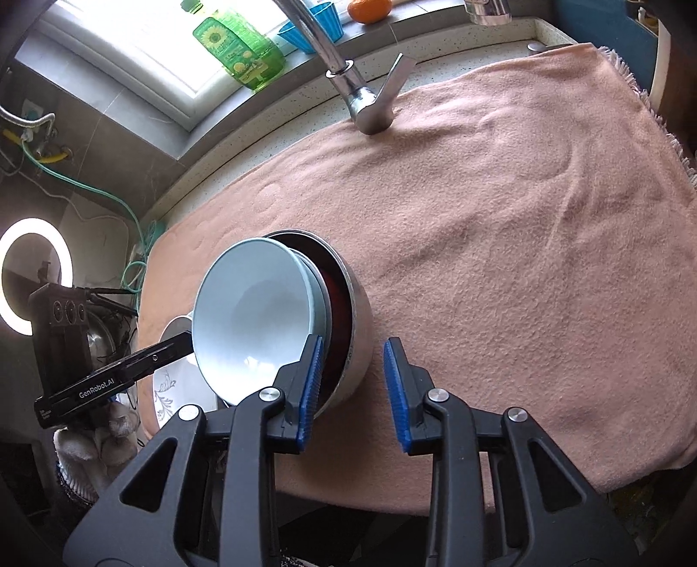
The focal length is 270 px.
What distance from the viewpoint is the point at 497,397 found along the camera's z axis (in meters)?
0.155

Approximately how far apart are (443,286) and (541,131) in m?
0.182

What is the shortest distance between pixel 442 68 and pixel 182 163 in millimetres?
574

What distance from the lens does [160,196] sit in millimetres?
586

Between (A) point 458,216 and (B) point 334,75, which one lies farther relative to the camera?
(B) point 334,75

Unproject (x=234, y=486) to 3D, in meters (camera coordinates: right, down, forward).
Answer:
(-0.025, 0.045, 0.041)

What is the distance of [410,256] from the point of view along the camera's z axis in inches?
8.45

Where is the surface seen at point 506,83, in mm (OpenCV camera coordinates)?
(175, -215, 204)

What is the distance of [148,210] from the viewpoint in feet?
2.047

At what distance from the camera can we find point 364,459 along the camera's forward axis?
18.4 cm

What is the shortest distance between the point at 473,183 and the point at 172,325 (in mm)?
362

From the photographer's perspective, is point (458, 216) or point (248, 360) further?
point (458, 216)

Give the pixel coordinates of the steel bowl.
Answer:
(355, 332)

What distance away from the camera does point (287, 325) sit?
0.165 m

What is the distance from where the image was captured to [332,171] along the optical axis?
0.283 m

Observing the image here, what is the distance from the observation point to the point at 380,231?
23.4 cm

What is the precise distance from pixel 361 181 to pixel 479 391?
21.9 centimetres

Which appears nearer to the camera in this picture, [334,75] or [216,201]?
[334,75]
